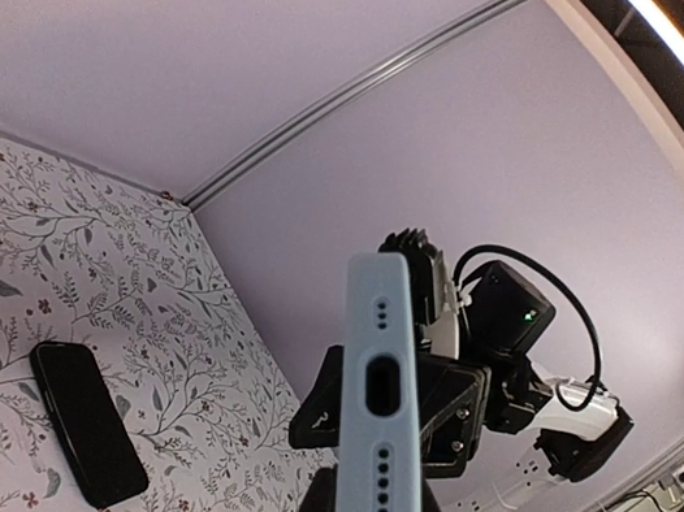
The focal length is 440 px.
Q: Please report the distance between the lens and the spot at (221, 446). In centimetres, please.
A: 49.8 cm from the camera.
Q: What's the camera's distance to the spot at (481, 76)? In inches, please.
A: I'd estimate 33.7 in.
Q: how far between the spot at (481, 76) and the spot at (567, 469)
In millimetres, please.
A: It's about 763 mm.
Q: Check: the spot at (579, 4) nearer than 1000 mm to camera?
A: No.
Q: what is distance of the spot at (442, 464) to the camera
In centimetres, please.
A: I'd estimate 22.8 cm.
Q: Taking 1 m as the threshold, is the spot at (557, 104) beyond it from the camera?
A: No.
